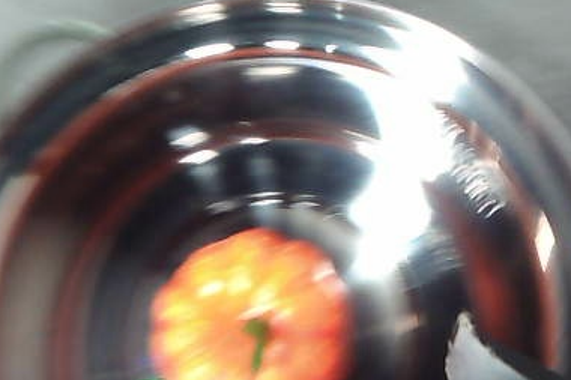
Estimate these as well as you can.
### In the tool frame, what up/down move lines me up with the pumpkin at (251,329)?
down by 5.8 cm

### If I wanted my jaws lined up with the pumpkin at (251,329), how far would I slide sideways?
right by 1.4 cm

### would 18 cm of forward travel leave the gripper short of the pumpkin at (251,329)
no

